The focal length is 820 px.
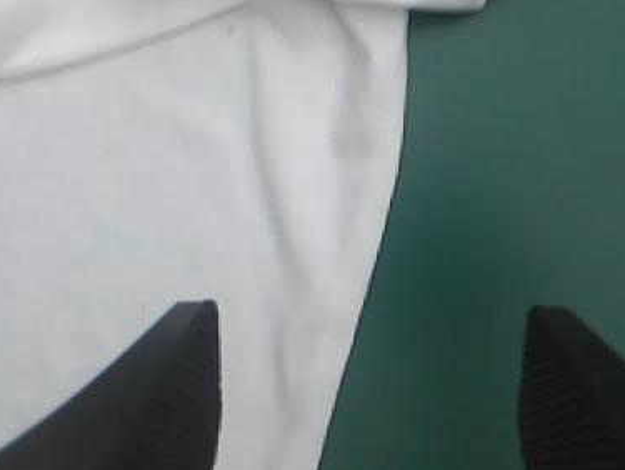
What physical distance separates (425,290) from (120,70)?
6.04 inches

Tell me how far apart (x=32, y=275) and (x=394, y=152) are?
6.08 inches

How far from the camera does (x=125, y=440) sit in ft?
0.28

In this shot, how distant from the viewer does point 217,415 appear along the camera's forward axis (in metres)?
0.12

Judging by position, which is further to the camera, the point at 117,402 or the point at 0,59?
the point at 0,59

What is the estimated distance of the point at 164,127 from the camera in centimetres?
33.8

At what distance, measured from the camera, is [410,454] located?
329mm

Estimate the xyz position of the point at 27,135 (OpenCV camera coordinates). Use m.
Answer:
(-0.117, -0.041, 0.345)

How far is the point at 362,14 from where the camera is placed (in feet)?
1.07

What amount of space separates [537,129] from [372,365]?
0.373 ft

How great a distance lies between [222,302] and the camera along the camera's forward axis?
0.34m

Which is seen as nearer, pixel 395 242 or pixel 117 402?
pixel 117 402

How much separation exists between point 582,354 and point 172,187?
0.836 ft

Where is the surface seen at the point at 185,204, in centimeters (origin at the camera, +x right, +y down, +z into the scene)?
(-5.1, -1.3, 33.7)

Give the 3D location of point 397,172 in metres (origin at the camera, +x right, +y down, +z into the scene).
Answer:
(0.034, -0.025, 0.327)

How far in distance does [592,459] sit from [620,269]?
24.2 cm

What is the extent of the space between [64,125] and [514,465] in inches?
8.81

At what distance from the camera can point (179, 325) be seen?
0.11m

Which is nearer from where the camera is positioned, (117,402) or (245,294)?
(117,402)

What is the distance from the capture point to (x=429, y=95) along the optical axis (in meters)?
0.33

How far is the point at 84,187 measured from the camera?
1.125ft
